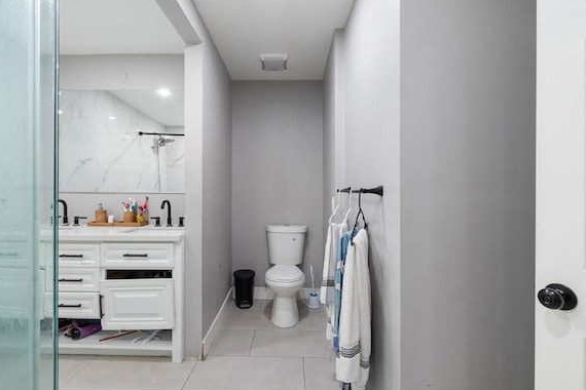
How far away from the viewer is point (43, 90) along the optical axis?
674 mm

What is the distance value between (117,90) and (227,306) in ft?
7.48

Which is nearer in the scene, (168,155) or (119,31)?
(119,31)

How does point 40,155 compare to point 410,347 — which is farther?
point 410,347

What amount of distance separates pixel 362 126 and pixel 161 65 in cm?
201

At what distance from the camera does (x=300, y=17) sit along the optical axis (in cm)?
213

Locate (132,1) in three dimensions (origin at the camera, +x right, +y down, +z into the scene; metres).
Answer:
(-1.06, -1.28, 1.91)

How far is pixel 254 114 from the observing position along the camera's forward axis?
3.29 meters

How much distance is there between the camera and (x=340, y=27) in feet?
7.42

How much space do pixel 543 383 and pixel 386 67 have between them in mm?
1180

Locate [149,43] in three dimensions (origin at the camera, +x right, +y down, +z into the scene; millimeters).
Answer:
(-1207, -1273, 2446)

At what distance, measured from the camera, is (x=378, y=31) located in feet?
4.54

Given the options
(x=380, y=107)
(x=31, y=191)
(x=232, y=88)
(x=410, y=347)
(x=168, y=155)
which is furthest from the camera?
(x=232, y=88)

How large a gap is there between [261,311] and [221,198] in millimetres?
1179

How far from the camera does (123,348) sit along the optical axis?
201cm

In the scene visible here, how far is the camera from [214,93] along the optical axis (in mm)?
2471

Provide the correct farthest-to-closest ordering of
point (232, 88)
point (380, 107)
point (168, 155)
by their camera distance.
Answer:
1. point (232, 88)
2. point (168, 155)
3. point (380, 107)

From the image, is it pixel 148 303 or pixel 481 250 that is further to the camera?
pixel 148 303

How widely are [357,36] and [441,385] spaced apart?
6.03 ft

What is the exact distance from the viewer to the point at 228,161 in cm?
310

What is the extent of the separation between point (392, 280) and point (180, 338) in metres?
1.55

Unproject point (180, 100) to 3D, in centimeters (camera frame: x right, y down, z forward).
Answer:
(-103, -86, 266)

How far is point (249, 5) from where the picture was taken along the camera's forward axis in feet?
6.50
